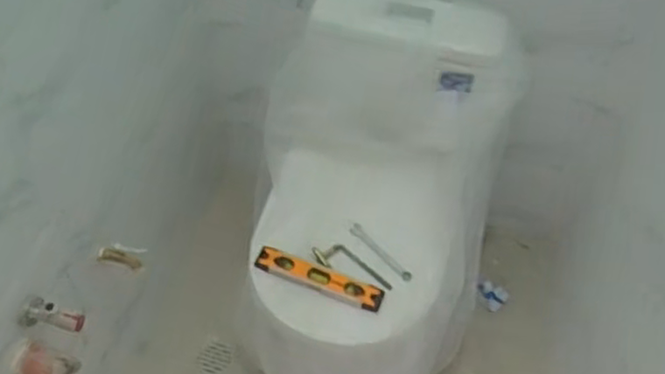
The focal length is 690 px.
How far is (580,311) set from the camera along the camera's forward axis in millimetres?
1179

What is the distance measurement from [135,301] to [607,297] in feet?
2.752

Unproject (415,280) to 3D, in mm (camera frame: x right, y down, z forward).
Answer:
(138, 155, 1149)

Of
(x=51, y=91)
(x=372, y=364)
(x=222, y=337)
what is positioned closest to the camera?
(x=51, y=91)

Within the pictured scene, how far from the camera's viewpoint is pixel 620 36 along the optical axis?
129.5cm

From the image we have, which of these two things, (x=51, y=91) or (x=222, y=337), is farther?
(x=222, y=337)

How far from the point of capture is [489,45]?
1.186 metres

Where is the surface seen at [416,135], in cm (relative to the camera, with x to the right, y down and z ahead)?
(15.0, -9.2, 122.3)

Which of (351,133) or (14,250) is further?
(351,133)

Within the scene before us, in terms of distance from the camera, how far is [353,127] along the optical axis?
48.81 inches

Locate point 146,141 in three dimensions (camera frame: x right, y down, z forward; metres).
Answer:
(-0.328, -0.079, 1.216)

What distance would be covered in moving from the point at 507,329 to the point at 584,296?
1.136ft

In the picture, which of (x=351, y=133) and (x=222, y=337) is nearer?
(x=351, y=133)

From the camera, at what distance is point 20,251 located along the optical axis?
95.4 centimetres

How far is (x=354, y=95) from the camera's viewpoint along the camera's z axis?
123.5cm

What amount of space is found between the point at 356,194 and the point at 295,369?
32.9 cm

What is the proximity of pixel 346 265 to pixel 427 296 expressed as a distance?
0.144 m

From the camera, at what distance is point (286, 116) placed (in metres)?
1.234

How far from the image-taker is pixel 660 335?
0.901 meters

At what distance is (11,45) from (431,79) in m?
0.676

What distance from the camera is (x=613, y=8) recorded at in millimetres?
1287

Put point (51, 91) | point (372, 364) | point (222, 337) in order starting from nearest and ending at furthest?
point (51, 91) < point (372, 364) < point (222, 337)

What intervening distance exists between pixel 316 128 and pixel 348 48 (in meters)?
0.152
